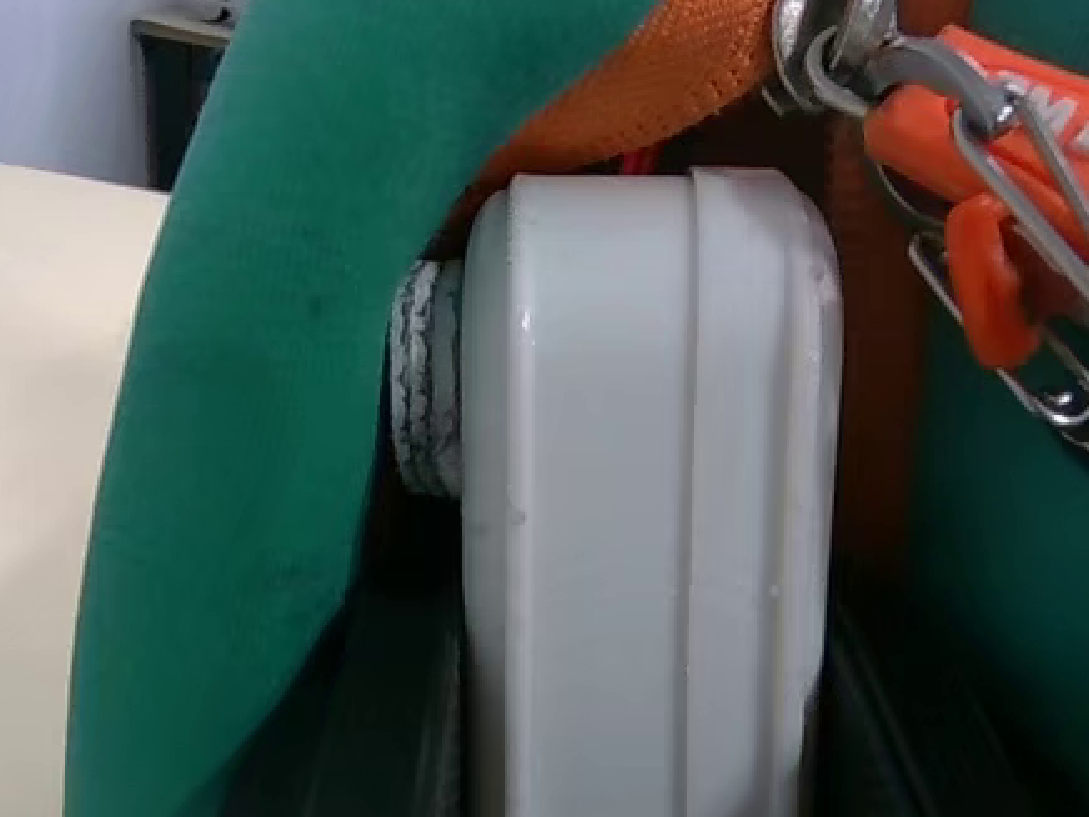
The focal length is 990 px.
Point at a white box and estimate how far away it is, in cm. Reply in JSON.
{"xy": [645, 658], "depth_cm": 6.9}
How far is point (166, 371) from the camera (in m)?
0.068
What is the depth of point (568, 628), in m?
0.070
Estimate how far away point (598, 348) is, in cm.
7.0
